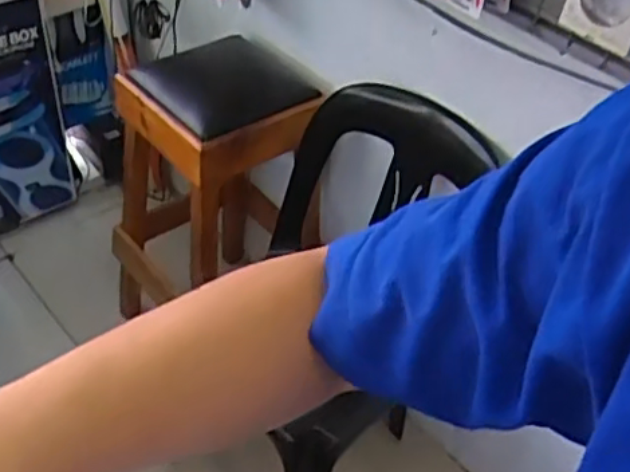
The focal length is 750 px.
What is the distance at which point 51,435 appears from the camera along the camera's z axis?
1.017 ft

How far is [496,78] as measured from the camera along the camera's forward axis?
1148mm

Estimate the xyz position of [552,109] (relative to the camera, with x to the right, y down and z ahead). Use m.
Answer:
(0.352, -0.190, 1.159)

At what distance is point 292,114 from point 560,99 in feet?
1.466

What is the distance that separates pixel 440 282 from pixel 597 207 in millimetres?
82

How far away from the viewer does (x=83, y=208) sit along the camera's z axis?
2.112 m

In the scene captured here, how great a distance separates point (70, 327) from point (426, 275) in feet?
5.727

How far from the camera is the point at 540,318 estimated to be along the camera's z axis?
0.291 m

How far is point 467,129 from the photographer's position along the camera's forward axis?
48.90 inches

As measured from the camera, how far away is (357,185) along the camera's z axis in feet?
4.550

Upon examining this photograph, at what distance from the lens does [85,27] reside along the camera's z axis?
1958 millimetres

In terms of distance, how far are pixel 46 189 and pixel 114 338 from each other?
1.814 meters

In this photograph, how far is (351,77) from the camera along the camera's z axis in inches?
61.84

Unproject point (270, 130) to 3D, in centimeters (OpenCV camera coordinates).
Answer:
(-8.2, -18.7, 133.2)

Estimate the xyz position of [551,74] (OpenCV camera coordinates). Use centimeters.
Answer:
(33.1, -22.9, 109.6)

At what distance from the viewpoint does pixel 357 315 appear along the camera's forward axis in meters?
0.366

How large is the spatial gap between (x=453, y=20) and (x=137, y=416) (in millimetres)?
951
